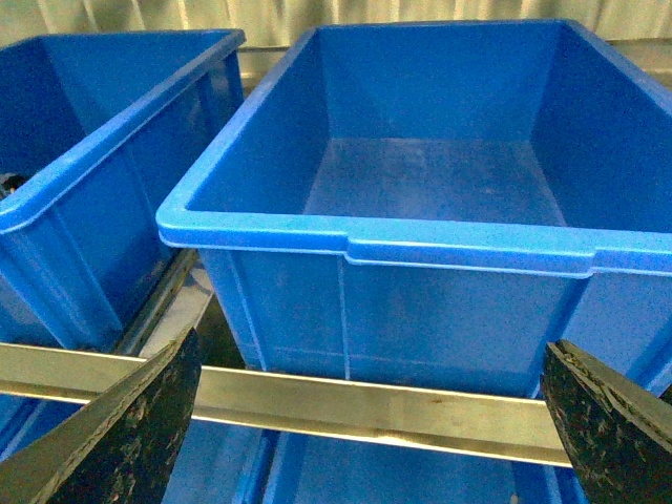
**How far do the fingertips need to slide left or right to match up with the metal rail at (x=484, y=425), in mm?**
Right 100 mm

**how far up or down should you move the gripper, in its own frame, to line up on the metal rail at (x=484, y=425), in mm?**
Down 188 mm

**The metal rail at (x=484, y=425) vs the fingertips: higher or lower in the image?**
Lower

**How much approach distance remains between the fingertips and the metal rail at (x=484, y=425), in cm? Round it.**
12 cm

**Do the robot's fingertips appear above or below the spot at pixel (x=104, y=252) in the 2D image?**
Below

